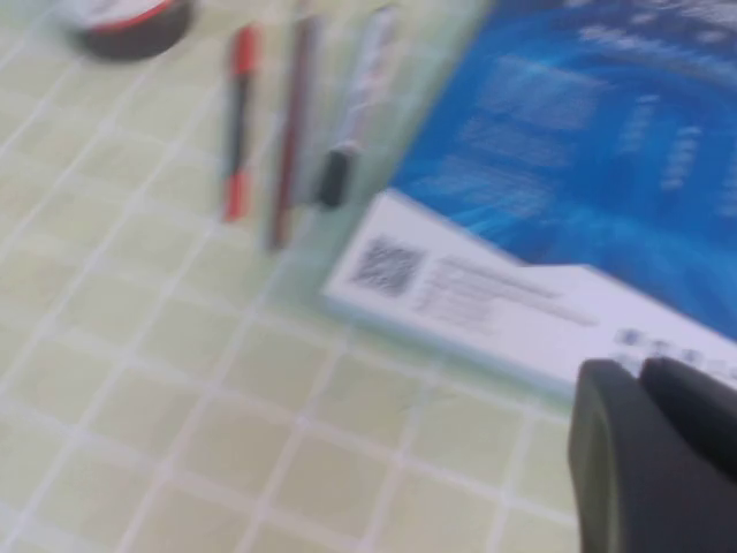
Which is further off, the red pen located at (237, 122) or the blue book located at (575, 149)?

The red pen, by depth.

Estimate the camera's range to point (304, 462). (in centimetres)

30.5 cm.

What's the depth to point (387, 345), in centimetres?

33.1 cm or so.

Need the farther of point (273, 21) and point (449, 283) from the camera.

Looks like point (273, 21).

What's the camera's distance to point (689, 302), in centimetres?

Estimated at 29.9 cm.

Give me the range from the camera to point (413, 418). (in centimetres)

It's about 31.2 cm away.

